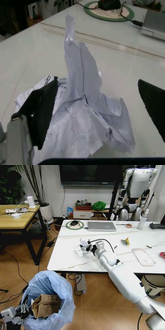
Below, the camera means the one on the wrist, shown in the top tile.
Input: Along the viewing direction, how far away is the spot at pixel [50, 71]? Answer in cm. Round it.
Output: 22 cm from the camera.
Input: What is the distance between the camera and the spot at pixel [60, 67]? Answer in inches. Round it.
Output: It's roughly 9 in from the lens.
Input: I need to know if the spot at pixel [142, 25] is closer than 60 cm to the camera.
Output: yes
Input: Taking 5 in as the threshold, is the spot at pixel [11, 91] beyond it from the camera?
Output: yes
